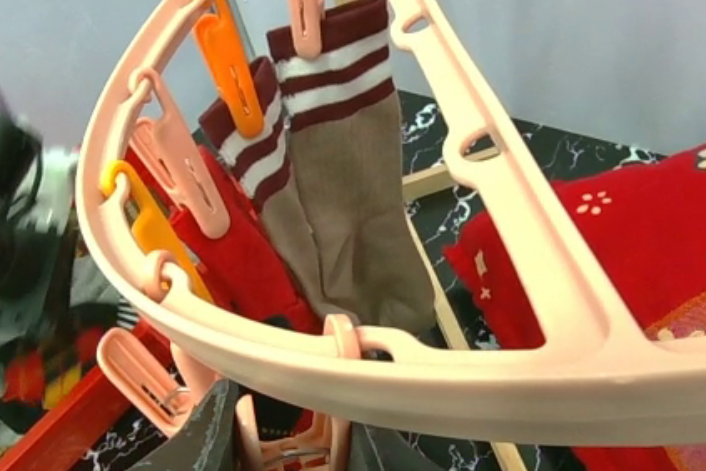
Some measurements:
* **the pink clip at (161, 139) along-axis offset from the gripper tips (centimetres):** 11.4
* **side shift to align with the pink clip at (161, 139) (centimetres; count right as positive):** -4.8
* **gripper lateral delta to the small salmon-pink plastic clip at (314, 455) (centimetres; positive means right):** 0.4
* **the small salmon-pink plastic clip at (314, 455) depth value (centimetres):** 13.4
